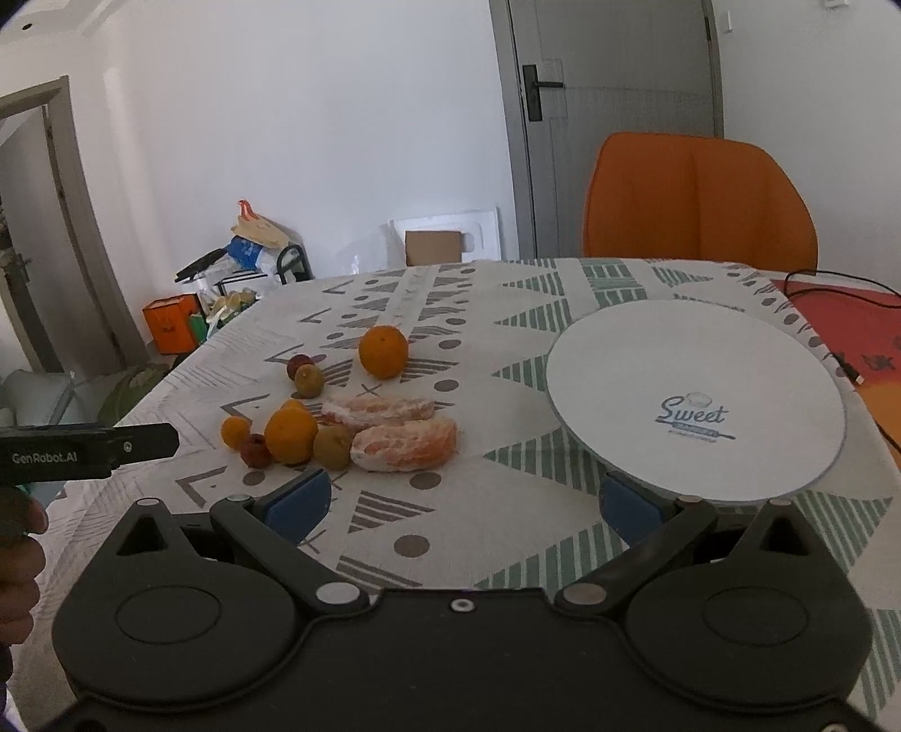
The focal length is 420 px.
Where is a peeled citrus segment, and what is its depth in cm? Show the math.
Pixel: (427, 443)
Opposite edges: (351, 455), (456, 439)
Apparent span = √((456 − 351)² + (455 − 439)²) = 106 px
Actual span ≈ 6.7 cm
Distance = focal length × actual span / apparent span = 420 × 6.7 / 106 = 26.5 cm
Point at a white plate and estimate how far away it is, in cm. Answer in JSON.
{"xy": [752, 407], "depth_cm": 24.2}
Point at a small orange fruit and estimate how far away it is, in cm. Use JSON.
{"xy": [236, 428], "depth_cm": 28.9}
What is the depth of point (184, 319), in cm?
202.2
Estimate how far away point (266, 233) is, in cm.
170.6
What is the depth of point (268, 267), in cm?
168.5
